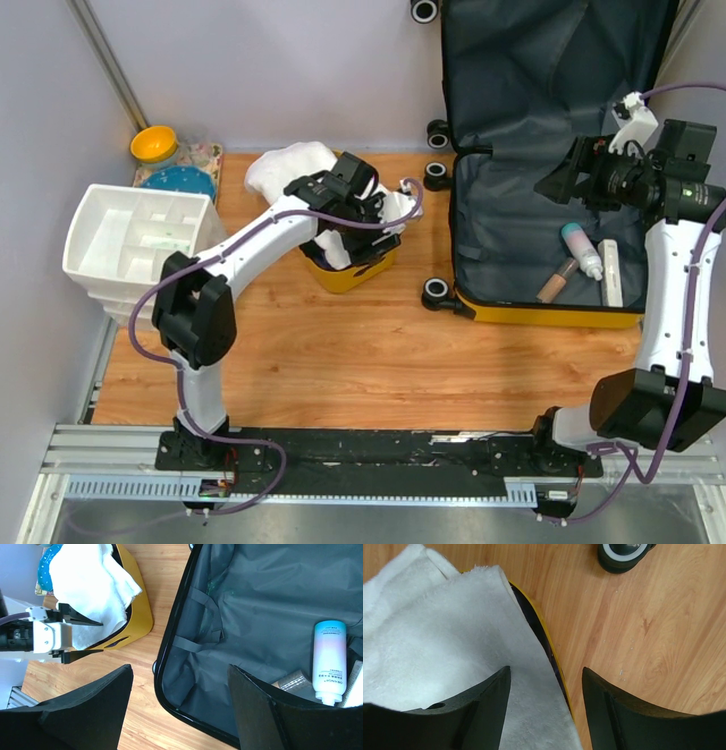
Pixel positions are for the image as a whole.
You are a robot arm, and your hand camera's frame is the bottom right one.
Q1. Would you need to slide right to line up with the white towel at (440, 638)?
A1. no

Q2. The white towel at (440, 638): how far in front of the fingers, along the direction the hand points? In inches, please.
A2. 0.4 inches forward.

